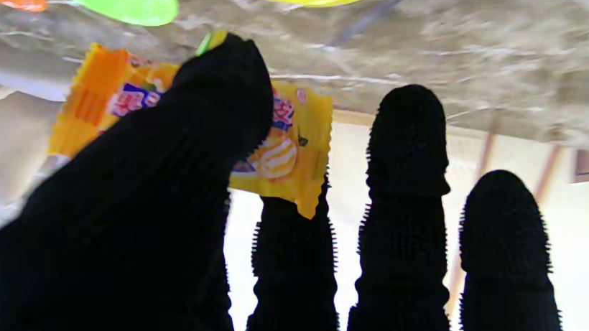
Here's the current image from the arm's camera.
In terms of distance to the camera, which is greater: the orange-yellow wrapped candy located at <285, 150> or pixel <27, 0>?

Pixel <27, 0>.

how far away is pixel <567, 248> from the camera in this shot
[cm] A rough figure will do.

Roughly 44 centimetres from the viewpoint.

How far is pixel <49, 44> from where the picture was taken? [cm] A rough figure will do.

Maybe 66 centimetres.

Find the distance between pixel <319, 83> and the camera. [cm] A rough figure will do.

That's 48 centimetres.

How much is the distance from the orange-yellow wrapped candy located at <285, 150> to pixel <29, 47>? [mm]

The distance is about 807 millimetres.

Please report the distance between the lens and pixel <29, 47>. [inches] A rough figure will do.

It's about 28 inches away.

